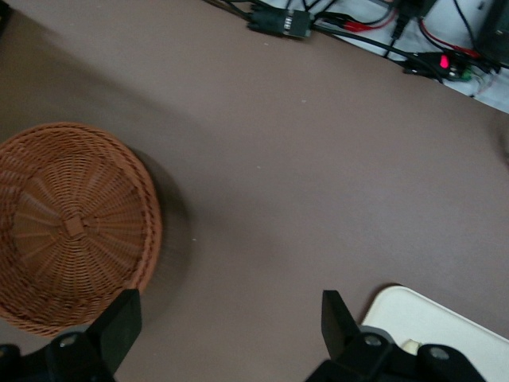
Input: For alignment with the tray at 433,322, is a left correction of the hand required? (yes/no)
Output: No
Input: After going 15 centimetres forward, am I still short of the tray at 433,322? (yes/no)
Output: Yes
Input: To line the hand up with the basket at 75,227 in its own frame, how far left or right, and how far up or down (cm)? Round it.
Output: 25 centimetres left / 4 centimetres down
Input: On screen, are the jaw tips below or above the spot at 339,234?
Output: Below
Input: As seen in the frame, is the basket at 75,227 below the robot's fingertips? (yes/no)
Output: No
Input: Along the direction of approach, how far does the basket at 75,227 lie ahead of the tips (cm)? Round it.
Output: Around 29 centimetres
